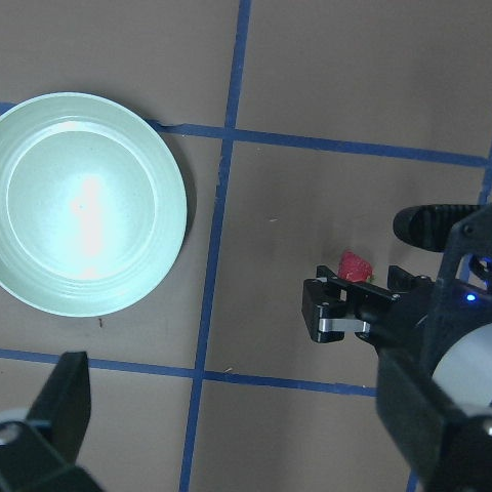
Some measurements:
What's the left-right and up-down distance between where the gripper is pointing and the plate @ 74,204 in inches?
Left by 5.2 inches / up by 0.6 inches.
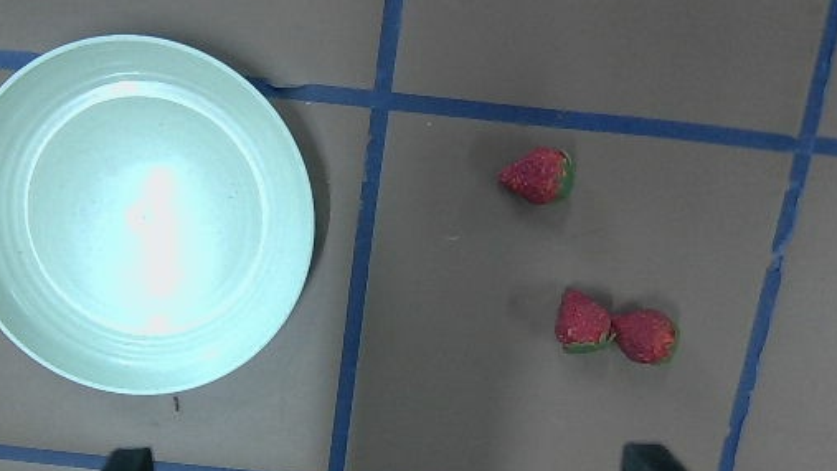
What's the left-right and up-down distance between where the gripper is pointing and the red strawberry @ 542,177 in inches?
Right by 3.8 inches / up by 1.5 inches.
